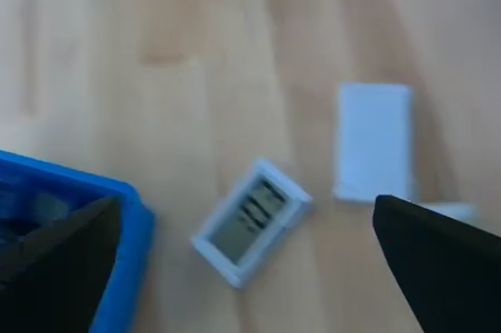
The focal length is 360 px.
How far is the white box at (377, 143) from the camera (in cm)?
17.1
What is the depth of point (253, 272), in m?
0.197
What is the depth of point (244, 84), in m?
0.224
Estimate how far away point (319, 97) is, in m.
0.209
